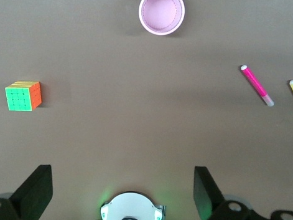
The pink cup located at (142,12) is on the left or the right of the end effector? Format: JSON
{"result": "right"}
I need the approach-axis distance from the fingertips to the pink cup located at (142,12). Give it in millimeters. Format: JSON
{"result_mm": 366}
